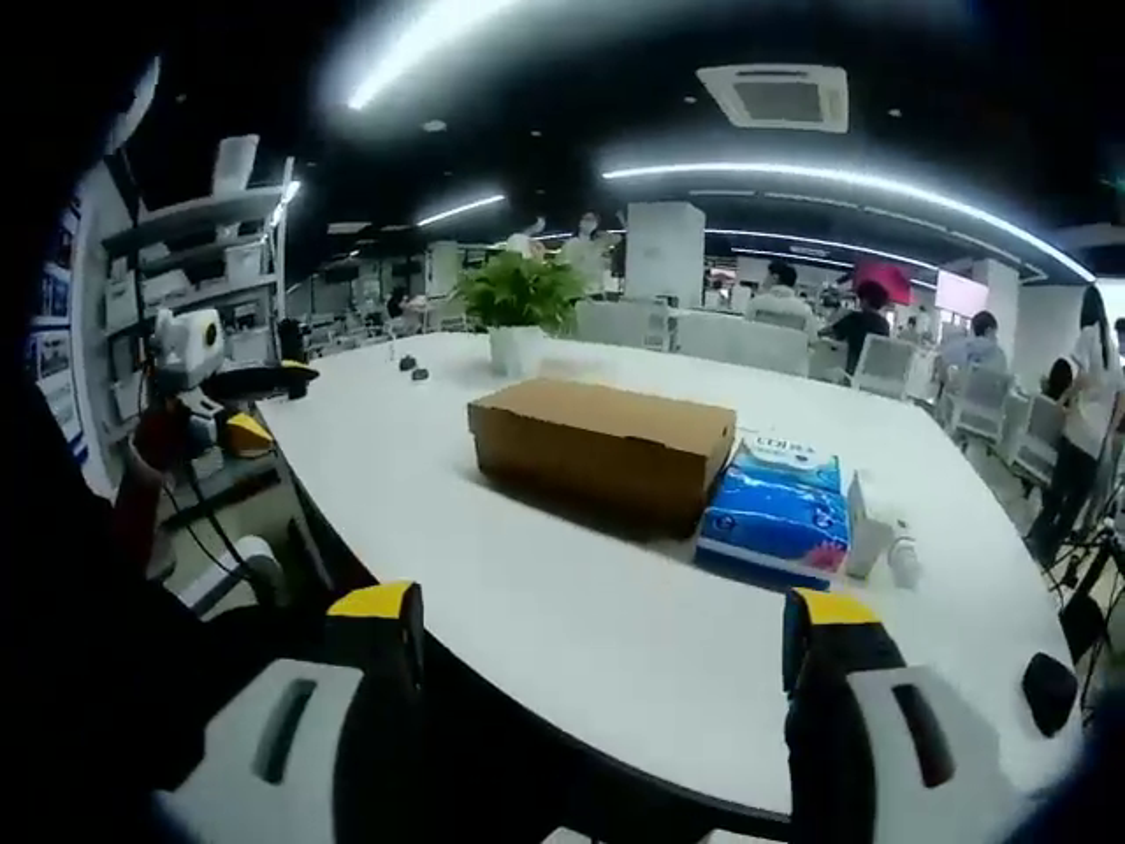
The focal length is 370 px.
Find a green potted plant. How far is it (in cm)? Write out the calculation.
Position in the image: (517, 298)
Endpoints: (487, 328), (581, 279)
Span in the image = √((581 - 487)² + (328 - 279)²) = 106 px
Real span ≈ 27.9 cm
Distance from the camera = focal length × real span / span in the image = 370 × 27.9 / 106 = 97.4 cm
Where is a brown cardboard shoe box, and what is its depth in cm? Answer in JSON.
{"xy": [635, 456], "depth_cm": 36.1}
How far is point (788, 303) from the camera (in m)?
2.434
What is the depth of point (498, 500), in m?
0.430
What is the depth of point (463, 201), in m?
4.322
